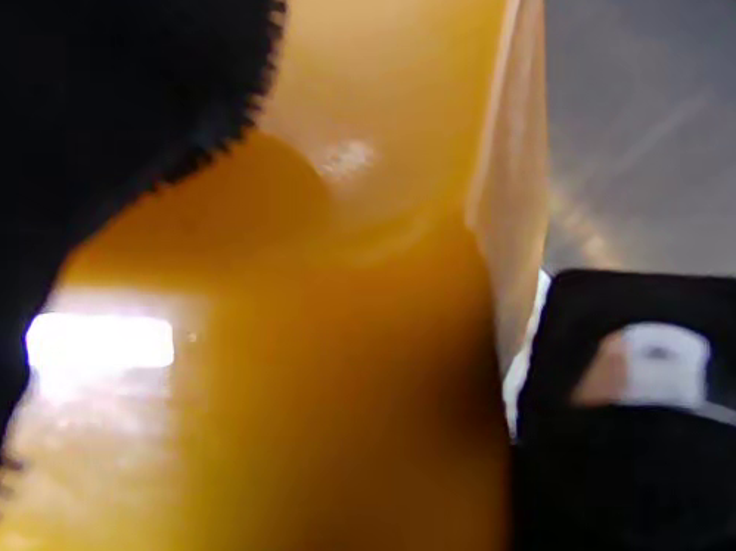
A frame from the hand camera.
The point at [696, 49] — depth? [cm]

The camera is 45.1 centimetres from the point at [696, 49].

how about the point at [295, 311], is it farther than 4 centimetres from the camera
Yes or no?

yes

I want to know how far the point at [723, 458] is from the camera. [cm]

Around 7.3 centimetres.

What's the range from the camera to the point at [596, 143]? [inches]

Somewhere near 18.4 inches.

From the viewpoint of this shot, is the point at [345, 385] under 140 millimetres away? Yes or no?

yes

